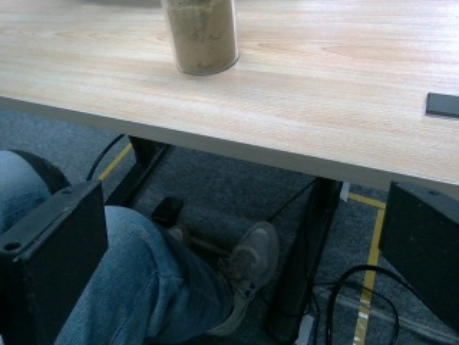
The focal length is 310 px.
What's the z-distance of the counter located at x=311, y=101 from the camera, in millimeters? around 206 millimetres
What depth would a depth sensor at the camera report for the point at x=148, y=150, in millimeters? around 844 millimetres
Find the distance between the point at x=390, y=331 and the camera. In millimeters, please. around 563 millimetres
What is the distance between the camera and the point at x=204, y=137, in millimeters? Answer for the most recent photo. around 199 millimetres
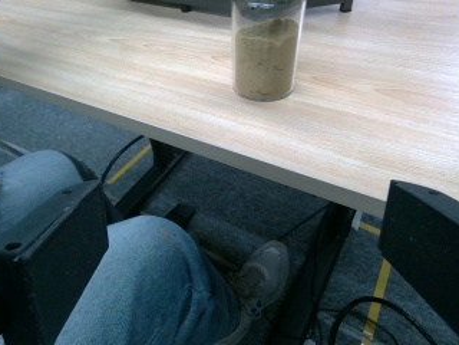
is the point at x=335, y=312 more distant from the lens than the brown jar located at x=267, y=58 yes
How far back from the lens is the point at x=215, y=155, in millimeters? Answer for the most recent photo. around 227 millimetres
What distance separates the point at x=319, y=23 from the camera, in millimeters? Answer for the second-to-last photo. around 281 millimetres
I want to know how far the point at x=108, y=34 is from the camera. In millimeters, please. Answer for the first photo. around 329 millimetres
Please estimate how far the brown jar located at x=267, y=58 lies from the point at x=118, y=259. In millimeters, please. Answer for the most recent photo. around 183 millimetres
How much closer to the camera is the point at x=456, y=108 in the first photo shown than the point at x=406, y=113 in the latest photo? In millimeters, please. 56 millimetres
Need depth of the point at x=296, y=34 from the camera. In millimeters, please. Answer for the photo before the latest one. around 274 millimetres
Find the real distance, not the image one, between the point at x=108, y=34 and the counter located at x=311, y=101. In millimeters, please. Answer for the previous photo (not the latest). around 245 millimetres
